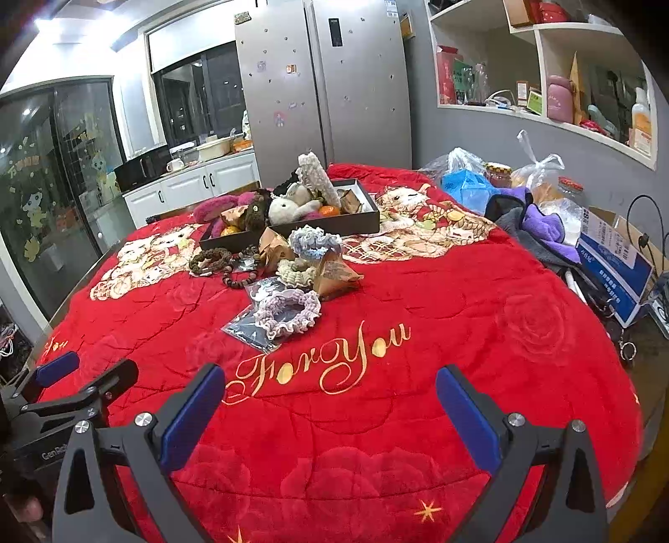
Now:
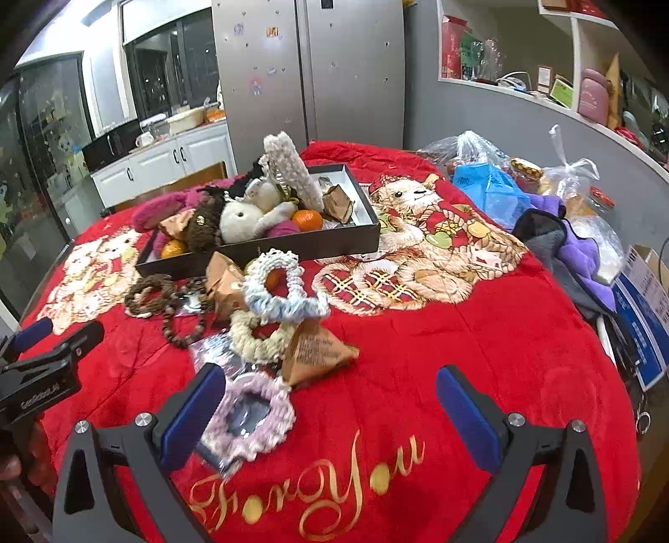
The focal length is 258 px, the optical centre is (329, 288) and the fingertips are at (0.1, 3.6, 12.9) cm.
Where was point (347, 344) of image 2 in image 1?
[356, 272]
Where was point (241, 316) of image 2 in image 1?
[285, 262]
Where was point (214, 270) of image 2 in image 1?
[265, 239]
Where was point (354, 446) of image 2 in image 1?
[360, 328]
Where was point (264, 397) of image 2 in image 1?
[300, 303]
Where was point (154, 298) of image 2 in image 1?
[215, 261]
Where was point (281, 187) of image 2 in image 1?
[310, 190]
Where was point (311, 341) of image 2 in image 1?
[332, 264]
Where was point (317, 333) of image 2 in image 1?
[336, 260]
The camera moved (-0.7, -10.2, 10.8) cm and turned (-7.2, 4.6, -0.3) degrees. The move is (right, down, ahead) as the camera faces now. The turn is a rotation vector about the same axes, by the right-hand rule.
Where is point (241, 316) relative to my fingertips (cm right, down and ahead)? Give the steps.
Same point in image 1: (285, 262)
Lens distortion: small
Corrected for the turn = (285, 262) rotated by (7.2, -4.6, 0.3) degrees = (262, 228)
Disparity in y = 228 - 316 = -88 px
Pixels from centre = 228 - 288 = -60 px
Depth = (focal length × move down - pixels from centre × move ahead) / disparity = (258 × (-10.2) - (-60) × 10.8) / (-88) = (-2631.6 - (-648)) / (-88) = -1983.6 / (-88) = 22.5 cm
Right of the camera ≈ -8.1 cm
Down from the camera ≈ 2.6 cm
Offset = (right, down, depth) - fingertips = (-8.1, 2.6, 22.5) - (0.1, 3.6, 12.9) = (-8.2, -1.0, 9.6) cm
Is that point where the fingertips would close? no
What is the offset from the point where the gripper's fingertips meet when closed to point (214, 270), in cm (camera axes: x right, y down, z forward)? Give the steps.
Same point in image 1: (265, 239)
Lens distortion: small
Corrected for the turn = (265, 239) rotated by (7.2, -4.6, 0.3) degrees = (240, 202)
Disparity in y = 202 - 270 = -68 px
Pixels from centre = 202 - 288 = -86 px
Depth = (focal length × move down - pixels from centre × move ahead) / disparity = (258 × (-10.2) - (-86) × 10.8) / (-68) = (-2631.6 - (-928.8)) / (-68) = -1702.8 / (-68) = 25.0 cm
Right of the camera ≈ -12.0 cm
Down from the camera ≈ -1.9 cm
Offset = (right, down, depth) - fingertips = (-12.0, -1.9, 25.0) - (0.1, 3.6, 12.9) = (-12.1, -5.5, 12.1) cm
Is that point where the fingertips would close? no
